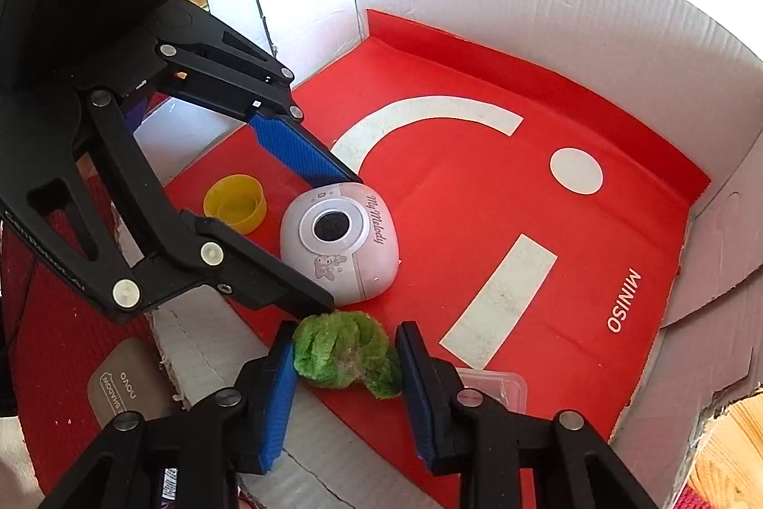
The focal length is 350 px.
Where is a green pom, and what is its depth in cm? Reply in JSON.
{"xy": [340, 348], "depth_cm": 10.4}
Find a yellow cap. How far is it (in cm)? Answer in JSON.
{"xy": [235, 199], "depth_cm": 16.5}
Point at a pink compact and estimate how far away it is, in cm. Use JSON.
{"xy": [337, 232], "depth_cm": 12.6}
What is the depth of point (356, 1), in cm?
21.2
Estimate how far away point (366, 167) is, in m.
0.17
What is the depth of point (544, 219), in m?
0.14
